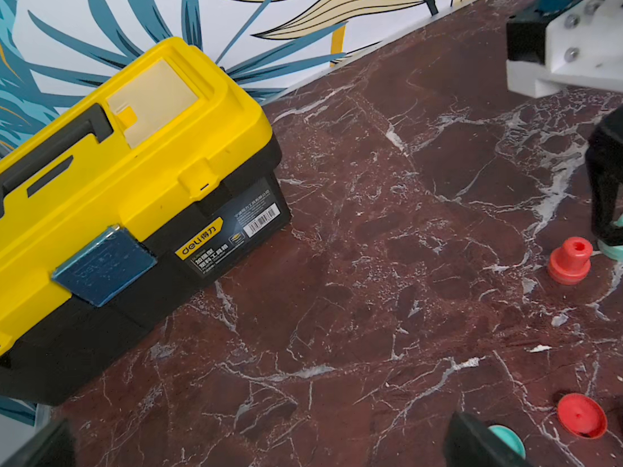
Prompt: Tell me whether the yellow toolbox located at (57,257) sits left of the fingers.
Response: yes

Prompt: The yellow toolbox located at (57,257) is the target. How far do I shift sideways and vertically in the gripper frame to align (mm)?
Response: left: 161 mm and down: 75 mm

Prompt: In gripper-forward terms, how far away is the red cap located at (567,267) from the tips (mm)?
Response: 186 mm

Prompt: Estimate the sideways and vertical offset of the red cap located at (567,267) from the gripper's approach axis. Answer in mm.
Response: right: 241 mm and down: 81 mm

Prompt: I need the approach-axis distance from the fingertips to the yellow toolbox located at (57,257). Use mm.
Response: 190 mm

